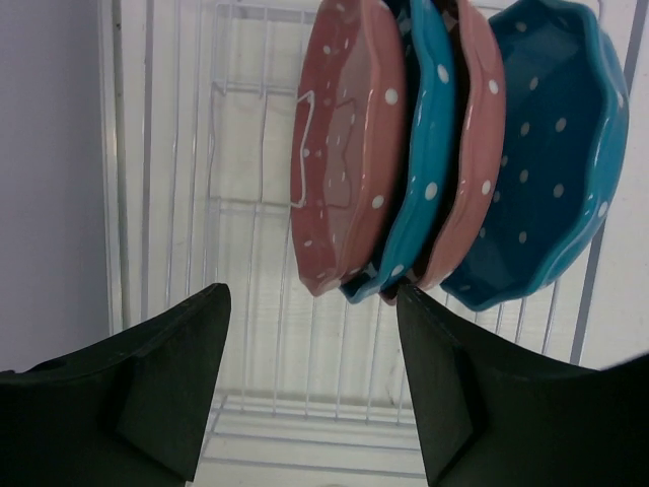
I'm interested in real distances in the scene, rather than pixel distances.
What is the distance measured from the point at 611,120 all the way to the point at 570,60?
5.1 centimetres

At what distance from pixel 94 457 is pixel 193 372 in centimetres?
4.2

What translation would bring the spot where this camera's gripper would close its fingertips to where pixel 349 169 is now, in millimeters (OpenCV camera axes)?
(16, -53, 35)

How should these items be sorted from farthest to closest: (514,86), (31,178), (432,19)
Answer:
(31,178), (514,86), (432,19)

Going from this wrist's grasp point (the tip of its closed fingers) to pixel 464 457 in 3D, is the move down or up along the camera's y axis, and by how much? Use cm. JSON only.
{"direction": "down", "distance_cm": 2.5}

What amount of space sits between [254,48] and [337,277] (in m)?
0.24

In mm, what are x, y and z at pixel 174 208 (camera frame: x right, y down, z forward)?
(-140, -37, 364)

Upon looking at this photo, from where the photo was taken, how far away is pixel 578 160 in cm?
18.7

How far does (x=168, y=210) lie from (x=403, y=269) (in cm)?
24.9

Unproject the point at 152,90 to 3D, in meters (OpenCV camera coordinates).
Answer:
(-0.155, -0.140, 0.348)

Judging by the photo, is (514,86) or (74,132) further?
(74,132)

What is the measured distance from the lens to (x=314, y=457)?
401 millimetres

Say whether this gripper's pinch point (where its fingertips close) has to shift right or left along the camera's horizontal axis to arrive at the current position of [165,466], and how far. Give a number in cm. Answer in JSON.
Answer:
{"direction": "left", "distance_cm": 3.2}

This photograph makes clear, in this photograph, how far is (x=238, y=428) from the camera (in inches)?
15.63

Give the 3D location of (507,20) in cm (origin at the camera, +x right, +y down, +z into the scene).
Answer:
(11.2, -14.1, 24.3)

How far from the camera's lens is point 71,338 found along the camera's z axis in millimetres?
349

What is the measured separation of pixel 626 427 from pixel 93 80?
42.2 centimetres

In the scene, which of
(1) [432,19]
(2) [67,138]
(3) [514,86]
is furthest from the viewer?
(2) [67,138]

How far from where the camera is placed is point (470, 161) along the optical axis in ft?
0.56

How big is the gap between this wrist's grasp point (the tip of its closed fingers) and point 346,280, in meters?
0.07

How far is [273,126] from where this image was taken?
0.35m

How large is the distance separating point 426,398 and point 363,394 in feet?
0.99

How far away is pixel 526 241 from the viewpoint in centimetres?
22.8

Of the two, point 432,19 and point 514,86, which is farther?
point 514,86

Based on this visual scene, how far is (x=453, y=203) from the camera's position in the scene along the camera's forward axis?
0.575ft

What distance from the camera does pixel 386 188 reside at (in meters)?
0.18

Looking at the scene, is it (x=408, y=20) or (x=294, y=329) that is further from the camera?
(x=294, y=329)
